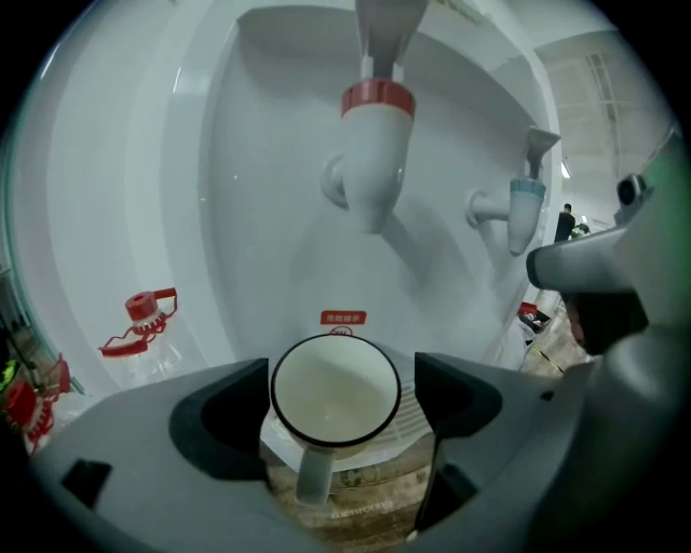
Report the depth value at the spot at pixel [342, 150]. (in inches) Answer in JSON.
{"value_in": 2.9}
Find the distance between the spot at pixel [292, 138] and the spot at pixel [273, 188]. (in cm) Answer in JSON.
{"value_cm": 2.7}
